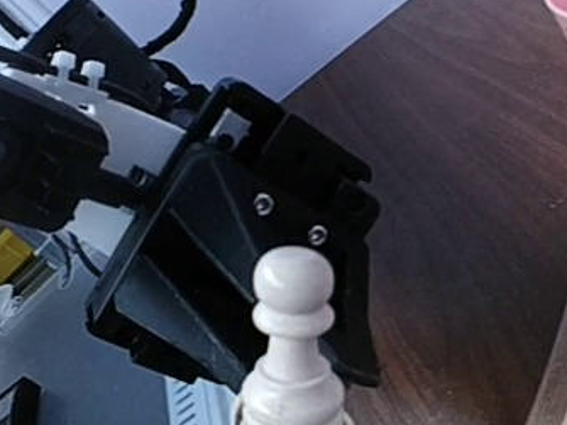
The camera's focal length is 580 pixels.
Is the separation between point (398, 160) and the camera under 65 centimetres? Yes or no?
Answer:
yes
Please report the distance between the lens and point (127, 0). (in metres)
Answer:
0.621 metres, roughly.
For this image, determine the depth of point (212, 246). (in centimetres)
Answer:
15.2 centimetres, roughly.
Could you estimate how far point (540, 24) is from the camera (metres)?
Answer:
Roughly 0.453 metres from the viewpoint.
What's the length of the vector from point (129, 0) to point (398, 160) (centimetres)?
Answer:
About 37.6 centimetres.
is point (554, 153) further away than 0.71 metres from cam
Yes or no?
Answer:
no
